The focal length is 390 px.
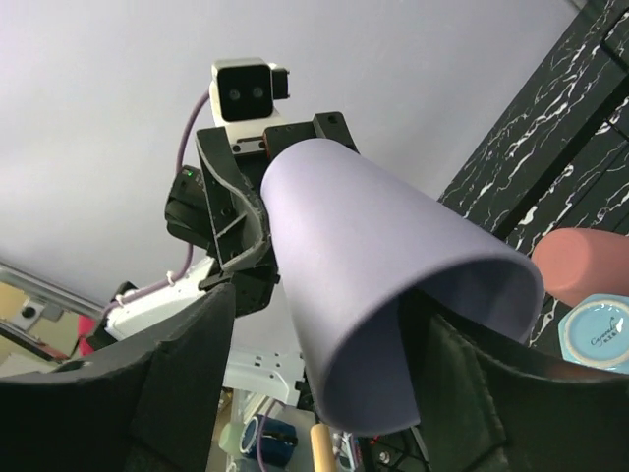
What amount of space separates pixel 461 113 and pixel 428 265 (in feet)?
2.44

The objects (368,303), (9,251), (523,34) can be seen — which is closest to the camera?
(368,303)

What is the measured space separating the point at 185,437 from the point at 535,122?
0.71m

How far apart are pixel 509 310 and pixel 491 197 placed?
0.56 meters

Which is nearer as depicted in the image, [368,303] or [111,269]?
[368,303]

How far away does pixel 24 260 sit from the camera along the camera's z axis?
77.2cm

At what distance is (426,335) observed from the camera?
4.23 inches

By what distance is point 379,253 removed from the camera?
10.8cm

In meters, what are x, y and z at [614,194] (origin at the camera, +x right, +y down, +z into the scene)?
(0.346, -0.054, 0.444)

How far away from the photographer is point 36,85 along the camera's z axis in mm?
663

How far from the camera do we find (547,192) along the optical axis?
53.3cm

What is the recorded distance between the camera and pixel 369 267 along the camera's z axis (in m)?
0.10

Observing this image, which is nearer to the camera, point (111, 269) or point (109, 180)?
point (109, 180)

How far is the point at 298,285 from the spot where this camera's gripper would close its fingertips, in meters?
0.02

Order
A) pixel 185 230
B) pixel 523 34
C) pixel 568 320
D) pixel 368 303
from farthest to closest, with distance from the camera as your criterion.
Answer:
pixel 523 34 → pixel 185 230 → pixel 568 320 → pixel 368 303

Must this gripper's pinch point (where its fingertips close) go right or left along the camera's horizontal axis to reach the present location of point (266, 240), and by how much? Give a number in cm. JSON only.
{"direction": "left", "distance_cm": 2.4}

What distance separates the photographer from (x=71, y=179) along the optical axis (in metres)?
0.72

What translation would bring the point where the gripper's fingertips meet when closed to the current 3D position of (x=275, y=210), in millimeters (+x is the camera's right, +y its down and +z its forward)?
(-18, -33, 27)

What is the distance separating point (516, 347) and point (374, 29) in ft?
2.37

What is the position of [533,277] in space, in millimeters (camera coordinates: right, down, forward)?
(63, 11, 113)

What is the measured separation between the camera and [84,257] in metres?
0.78

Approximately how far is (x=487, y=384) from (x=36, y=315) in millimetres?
946

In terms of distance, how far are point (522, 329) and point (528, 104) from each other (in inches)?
26.70

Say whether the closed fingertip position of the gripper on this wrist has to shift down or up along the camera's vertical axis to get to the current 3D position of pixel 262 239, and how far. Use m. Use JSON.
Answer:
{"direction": "up", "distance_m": 0.020}

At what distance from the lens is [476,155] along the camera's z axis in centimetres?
73.5

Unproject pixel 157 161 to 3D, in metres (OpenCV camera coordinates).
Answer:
(-0.306, -0.149, 0.730)

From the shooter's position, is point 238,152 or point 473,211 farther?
point 473,211
